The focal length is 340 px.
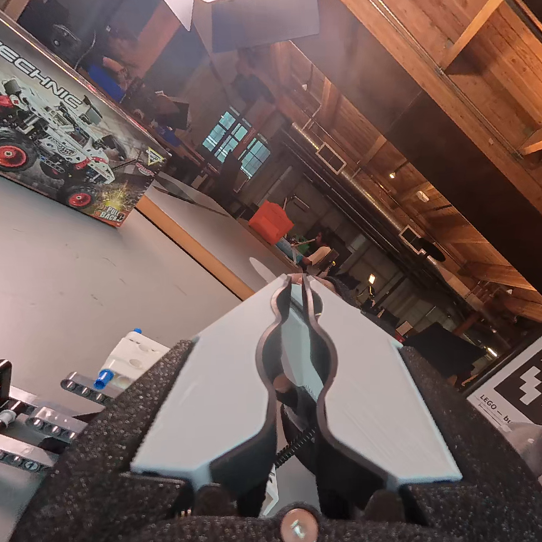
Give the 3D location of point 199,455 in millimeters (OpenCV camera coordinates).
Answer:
(-14, 37, 63)

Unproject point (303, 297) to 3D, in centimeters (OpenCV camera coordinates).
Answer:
(1.3, 1.1, 12.5)

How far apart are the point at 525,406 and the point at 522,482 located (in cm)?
79.1

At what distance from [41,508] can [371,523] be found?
56mm

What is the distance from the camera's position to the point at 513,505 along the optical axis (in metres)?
0.050

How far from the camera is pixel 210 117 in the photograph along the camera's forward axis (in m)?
5.109

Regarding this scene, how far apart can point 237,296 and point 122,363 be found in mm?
568

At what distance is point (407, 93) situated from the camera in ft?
12.695

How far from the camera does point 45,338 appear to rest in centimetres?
25.8

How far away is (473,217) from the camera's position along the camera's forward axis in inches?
154.07

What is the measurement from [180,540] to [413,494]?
4.0cm

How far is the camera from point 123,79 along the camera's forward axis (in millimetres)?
3196

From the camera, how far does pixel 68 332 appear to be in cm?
28.1

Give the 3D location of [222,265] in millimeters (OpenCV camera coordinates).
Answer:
(-97, -4, 726)

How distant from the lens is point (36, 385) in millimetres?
217

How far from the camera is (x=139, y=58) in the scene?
3964mm
